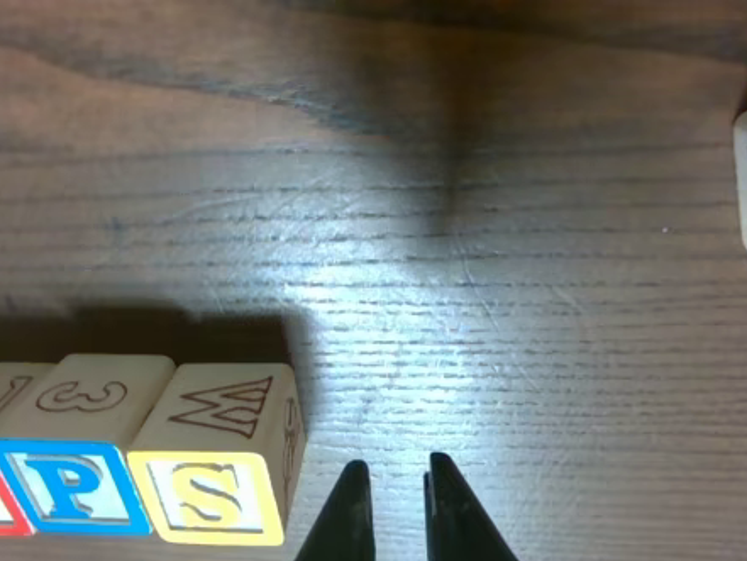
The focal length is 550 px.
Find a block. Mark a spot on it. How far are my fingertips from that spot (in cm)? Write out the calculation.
Where the fingertips would meet: at (383, 504), depth ≈ 9.5 cm
Block: at (214, 456), depth ≈ 11.3 cm
Ahead = object depth - fingertip depth = 11.3 - 9.5 = 1.8 cm
Right of the fingertips ≈ -3.5 cm
Down from the fingertips ≈ -0.3 cm
Total distance = sqrt(ahead^2 + right^2 + down^2) = sqrt(1.8^2 + (-3.5)^2 + (-0.3)^2) = 3.9 cm
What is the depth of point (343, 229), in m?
0.12
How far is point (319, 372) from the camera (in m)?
0.14
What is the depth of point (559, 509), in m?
0.16
